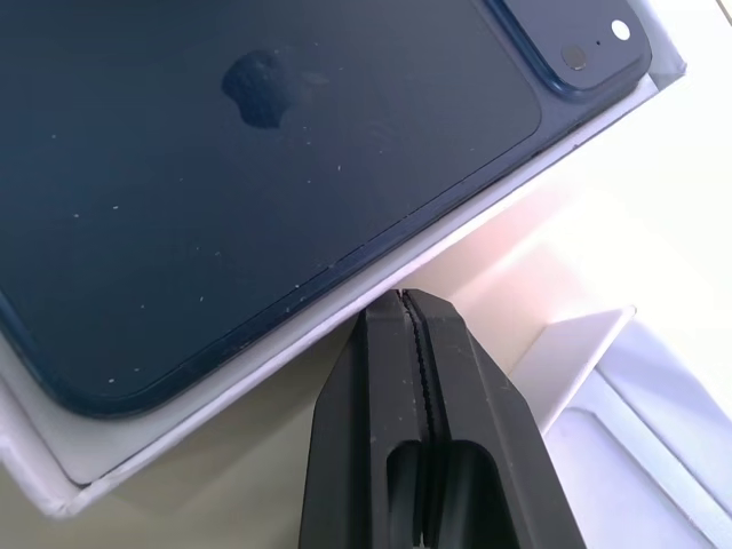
Input: Now determine: the point at (300,331) or the point at (595,22), which is farther from the camera?
Output: the point at (595,22)
Input: Between the point at (109,149) and the point at (341,185), how far is it?
Output: 3.9 centimeters
Input: From the camera, how far is the point at (510,101)?
Output: 9.6 centimeters
Input: Depth reading at the point at (206,307)?
Output: 7.1 centimeters
Input: Estimate how far from the lens the point at (341,185) is.
Output: 8.2 centimeters
Input: In the actual world, the point at (300,331) is how far from the point at (206,307)?
Output: 1.6 centimeters
Input: Is the point at (109,149) less than 10 centimeters away from where the picture was taken? Answer yes or no.
Output: yes
Input: Measure the straight-line distance from the point at (607,50) to the point at (510,101).
Output: 3.0 centimeters
